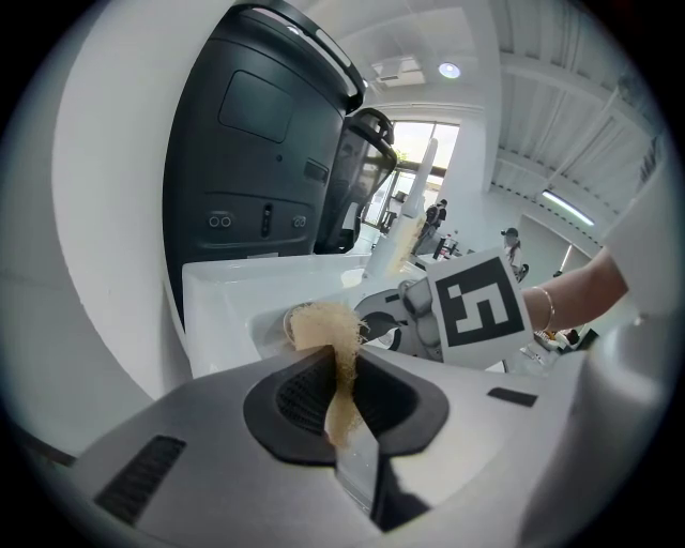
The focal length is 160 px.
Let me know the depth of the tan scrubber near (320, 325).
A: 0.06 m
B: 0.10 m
B
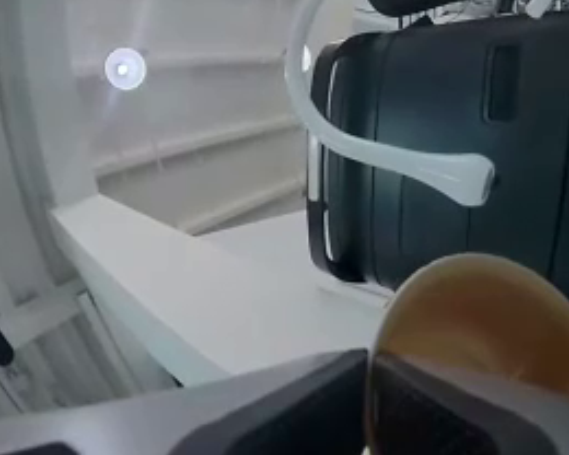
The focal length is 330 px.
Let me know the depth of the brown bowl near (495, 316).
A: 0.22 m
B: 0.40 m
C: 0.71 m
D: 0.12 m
D
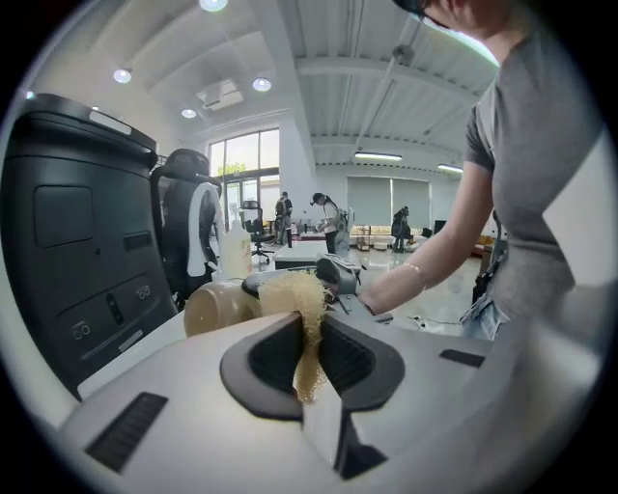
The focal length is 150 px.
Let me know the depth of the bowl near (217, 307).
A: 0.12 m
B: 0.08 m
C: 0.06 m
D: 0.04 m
A
